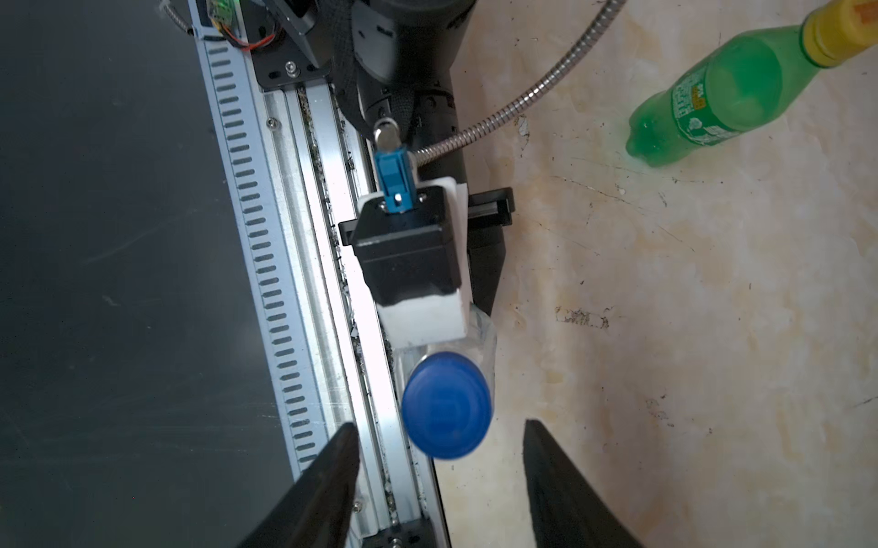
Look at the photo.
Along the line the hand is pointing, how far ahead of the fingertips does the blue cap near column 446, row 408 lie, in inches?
Along the tool axis, the blue cap near column 446, row 408 sits beyond the tool tip by 0.4in.
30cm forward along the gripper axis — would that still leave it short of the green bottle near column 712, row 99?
no
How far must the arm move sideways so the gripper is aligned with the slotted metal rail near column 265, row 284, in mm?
The side-to-side move that centers the gripper on the slotted metal rail near column 265, row 284 is 171mm to the left.
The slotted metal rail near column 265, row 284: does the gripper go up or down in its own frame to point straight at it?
For pointing at the slotted metal rail near column 265, row 284, the required vertical shift in the gripper's own frame is down.
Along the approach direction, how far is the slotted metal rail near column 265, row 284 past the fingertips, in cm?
The gripper's remaining advance to be level with the slotted metal rail near column 265, row 284 is 19.3cm.
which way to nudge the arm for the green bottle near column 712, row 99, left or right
With respect to the fingers, the green bottle near column 712, row 99 is located on the right.
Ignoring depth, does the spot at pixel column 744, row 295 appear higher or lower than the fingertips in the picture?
The spot at pixel column 744, row 295 is higher in the picture.
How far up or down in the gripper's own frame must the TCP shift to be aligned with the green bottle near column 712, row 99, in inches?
The gripper's vertical error to the green bottle near column 712, row 99, expressed in its own frame, is 3.6in up.
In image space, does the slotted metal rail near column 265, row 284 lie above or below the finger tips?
In the image, the slotted metal rail near column 265, row 284 is above the finger tips.
